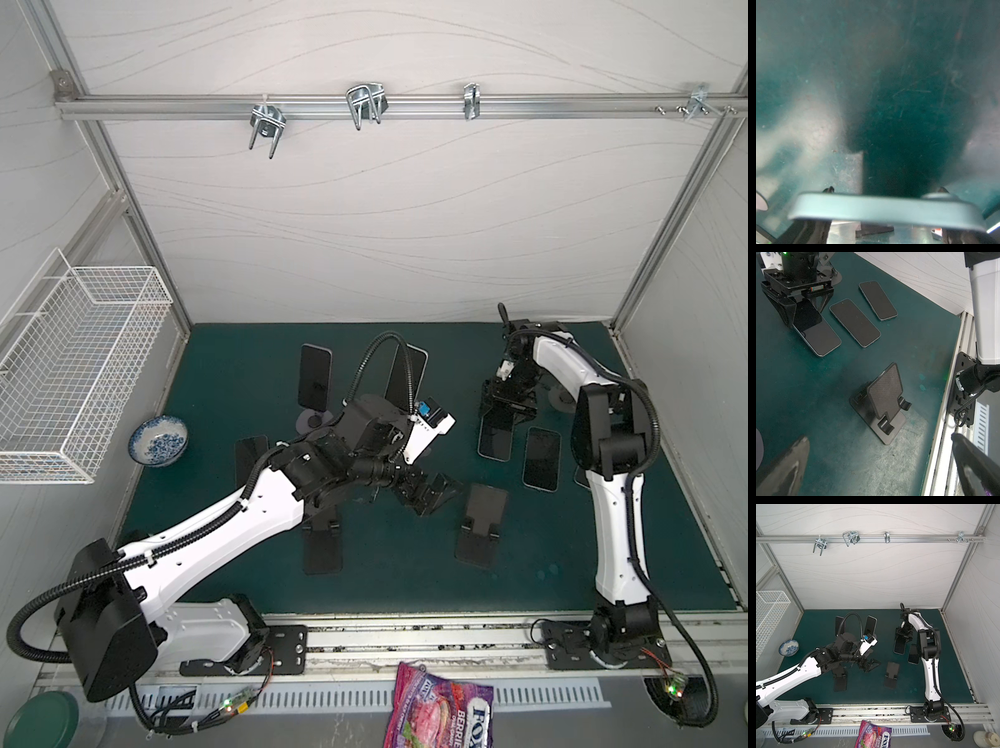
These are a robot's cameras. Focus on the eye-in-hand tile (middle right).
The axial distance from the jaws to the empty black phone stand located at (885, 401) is 0.12m.
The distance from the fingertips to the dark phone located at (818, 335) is 0.31m.
